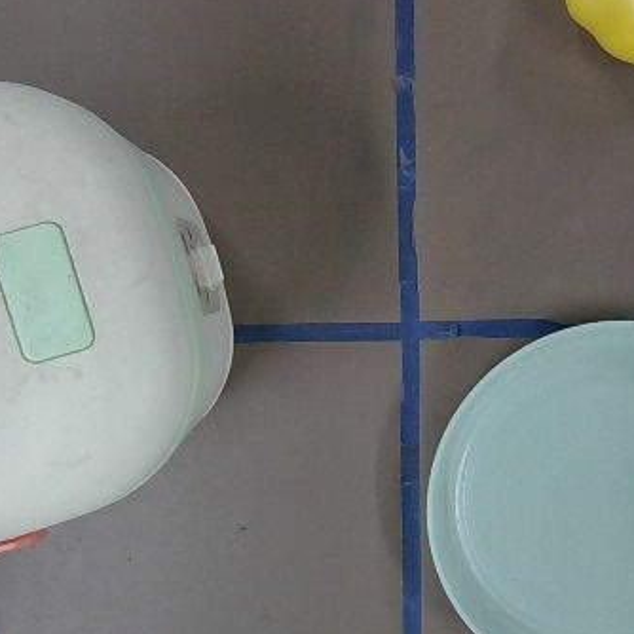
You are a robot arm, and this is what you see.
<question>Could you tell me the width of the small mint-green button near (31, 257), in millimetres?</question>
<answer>25 mm</answer>
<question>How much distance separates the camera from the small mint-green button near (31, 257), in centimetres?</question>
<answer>30.0 cm</answer>
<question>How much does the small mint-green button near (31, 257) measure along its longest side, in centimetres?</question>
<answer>4.6 cm</answer>
